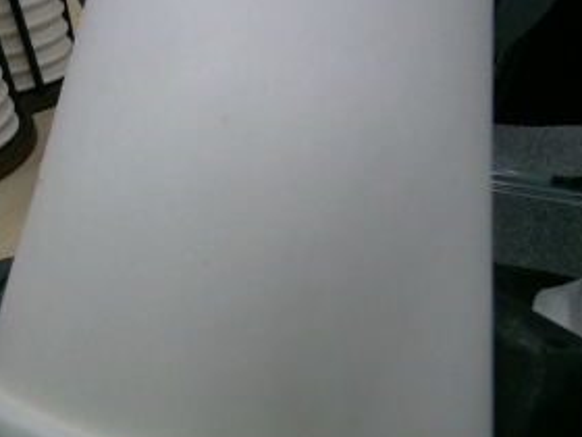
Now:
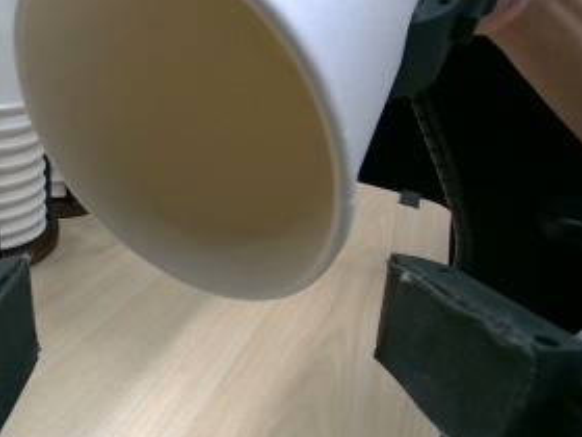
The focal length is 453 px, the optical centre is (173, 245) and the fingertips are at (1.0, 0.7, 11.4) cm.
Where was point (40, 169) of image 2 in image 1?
out of view
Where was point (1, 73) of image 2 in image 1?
out of view
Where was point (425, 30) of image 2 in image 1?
out of view
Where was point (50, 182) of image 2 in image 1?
[10, 72]
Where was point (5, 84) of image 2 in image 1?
out of view
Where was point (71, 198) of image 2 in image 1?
[43, 87]
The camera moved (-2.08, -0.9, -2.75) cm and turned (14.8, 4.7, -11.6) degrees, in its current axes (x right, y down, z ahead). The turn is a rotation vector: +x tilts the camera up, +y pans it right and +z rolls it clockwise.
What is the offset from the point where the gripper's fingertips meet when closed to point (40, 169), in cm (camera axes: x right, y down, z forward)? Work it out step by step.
Same point in image 1: out of view, so can't triangulate
Estimated depth ≈ 29.0 cm
Right of the camera = (x − centre x) × depth / focal length = (40 − 173) × 29.0 / 453 = -8.5 cm
Down from the camera = (y − centre y) × depth / focal length = (169 − 245) × 29.0 / 453 = -4.9 cm
Offset = (right, down, depth) − fingertips = (-8.5, -4.9, 29.0) − (1.0, 0.7, 11.4) = (-9.5, -5.6, 17.6) cm
Between the fingers? no
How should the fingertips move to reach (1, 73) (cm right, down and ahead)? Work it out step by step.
Same point in image 1: out of view, so can't triangulate
Estimated depth ≈ 24.3 cm
Right of the camera = (x − centre x) × depth / focal length = (1 − 173) × 24.3 / 453 = -9.2 cm
Down from the camera = (y − centre y) × depth / focal length = (73 − 245) × 24.3 / 453 = -9.2 cm
Offset = (right, down, depth) − fingertips = (-9.2, -9.2, 24.3) − (1.0, 0.7, 11.4) = (-10.2, -9.9, 12.9) cm
Between the fingers? no
